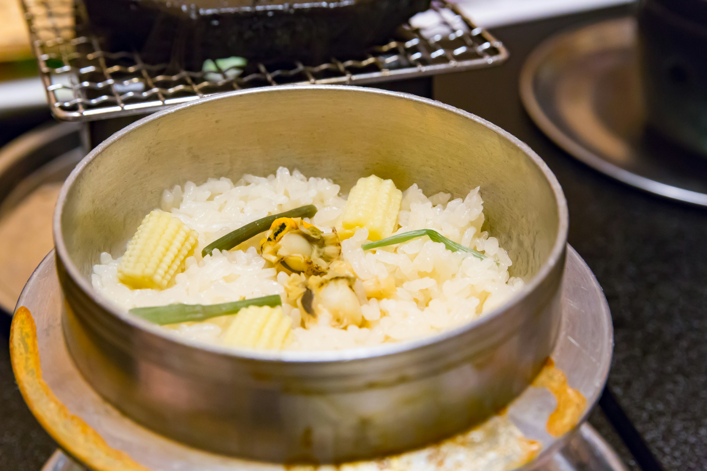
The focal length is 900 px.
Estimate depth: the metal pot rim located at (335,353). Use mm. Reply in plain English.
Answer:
Along the camera's viewing axis, the metal pot rim located at (335,353) is 206mm out.
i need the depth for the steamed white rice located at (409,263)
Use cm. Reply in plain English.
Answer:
The range from the camera to the steamed white rice located at (409,263) is 27.7cm.
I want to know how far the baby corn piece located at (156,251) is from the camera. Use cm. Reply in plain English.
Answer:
From where the picture was taken, the baby corn piece located at (156,251) is about 26.8cm away.
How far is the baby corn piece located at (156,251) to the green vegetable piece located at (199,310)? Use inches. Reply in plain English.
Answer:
The distance separating the baby corn piece located at (156,251) and the green vegetable piece located at (199,310) is roughly 1.2in.
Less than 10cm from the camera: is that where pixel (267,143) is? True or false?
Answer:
false
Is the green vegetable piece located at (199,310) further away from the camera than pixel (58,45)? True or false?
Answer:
false
